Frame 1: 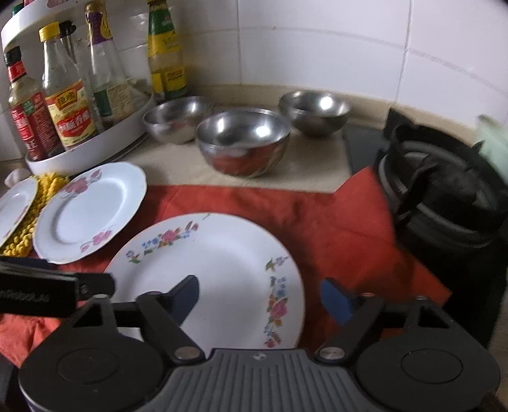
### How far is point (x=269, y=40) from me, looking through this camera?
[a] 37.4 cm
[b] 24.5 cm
[a]

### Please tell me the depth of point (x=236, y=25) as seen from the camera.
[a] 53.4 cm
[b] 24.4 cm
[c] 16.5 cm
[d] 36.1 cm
[d]

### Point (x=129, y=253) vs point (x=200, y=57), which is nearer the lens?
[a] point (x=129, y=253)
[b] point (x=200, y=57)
[a]

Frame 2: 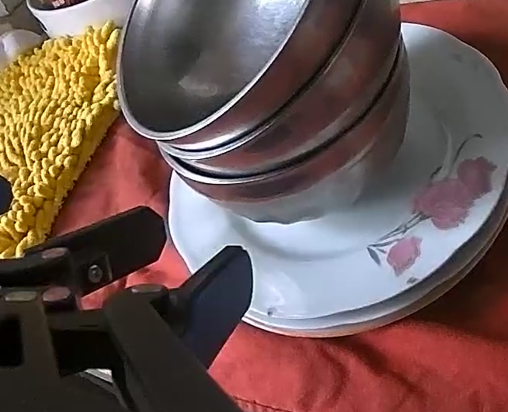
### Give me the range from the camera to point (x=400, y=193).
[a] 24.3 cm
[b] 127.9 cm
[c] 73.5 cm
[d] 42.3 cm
[a]

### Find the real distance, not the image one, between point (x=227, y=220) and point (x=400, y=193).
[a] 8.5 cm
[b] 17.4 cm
[a]

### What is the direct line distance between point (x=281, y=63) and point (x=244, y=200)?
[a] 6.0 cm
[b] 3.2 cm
[a]

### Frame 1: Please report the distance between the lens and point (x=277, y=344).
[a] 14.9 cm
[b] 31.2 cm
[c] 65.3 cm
[a]

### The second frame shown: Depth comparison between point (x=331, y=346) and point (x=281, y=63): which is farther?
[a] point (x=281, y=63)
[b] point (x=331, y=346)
[b]

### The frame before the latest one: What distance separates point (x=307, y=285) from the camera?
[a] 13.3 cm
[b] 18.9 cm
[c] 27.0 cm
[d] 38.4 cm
[b]

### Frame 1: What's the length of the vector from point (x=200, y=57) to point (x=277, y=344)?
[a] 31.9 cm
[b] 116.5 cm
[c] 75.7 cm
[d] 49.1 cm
[d]

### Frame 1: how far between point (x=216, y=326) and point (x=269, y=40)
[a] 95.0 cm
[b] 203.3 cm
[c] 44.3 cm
[c]

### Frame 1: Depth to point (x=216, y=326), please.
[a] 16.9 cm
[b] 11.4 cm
[a]

